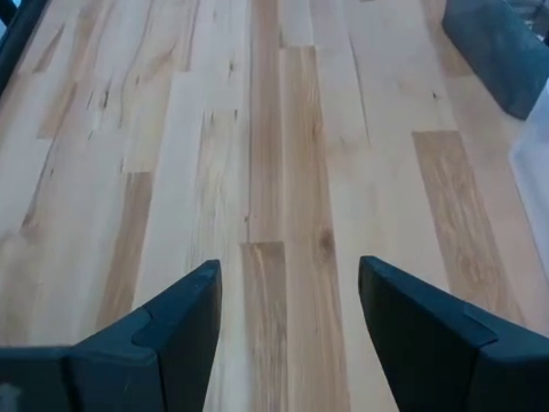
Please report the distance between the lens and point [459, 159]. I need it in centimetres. 36 cm
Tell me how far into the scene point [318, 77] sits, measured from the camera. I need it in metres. 0.43 m
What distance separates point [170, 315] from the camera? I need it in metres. 0.07 m
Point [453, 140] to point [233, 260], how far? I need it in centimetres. 24 cm
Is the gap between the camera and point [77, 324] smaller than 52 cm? yes
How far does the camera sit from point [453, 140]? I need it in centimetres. 37 cm
